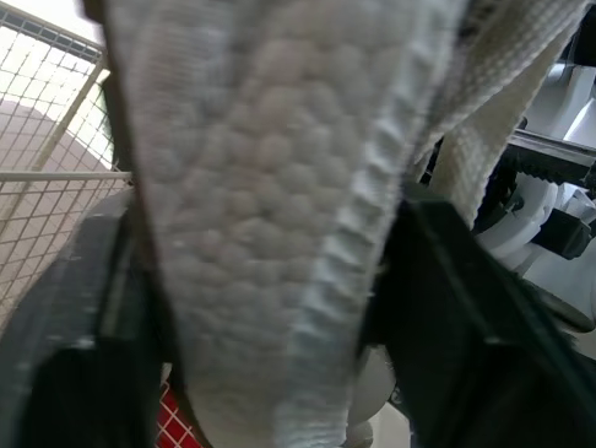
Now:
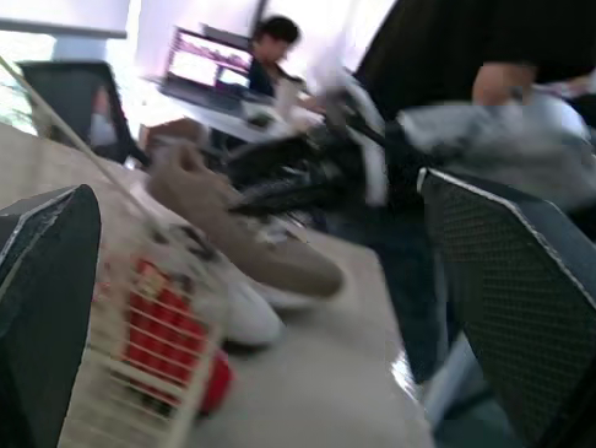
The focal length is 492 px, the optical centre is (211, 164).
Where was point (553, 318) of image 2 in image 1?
on the gripper
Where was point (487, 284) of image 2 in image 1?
on the gripper
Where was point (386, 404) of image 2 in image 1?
out of view
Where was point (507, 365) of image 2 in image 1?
on the gripper
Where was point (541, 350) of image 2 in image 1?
on the gripper
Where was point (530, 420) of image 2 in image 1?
on the gripper
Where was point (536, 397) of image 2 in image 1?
on the gripper
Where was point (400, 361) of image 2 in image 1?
out of view
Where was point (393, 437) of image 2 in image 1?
out of view
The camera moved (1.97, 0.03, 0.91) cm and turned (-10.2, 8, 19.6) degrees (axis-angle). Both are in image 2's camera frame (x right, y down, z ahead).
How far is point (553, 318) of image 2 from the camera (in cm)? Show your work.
Match in image 1: it moves with the camera, so can't triangulate
Estimated depth ≈ 6.3 cm
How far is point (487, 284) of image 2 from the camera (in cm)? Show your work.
Match in image 1: it moves with the camera, so can't triangulate
Estimated depth ≈ 7.9 cm
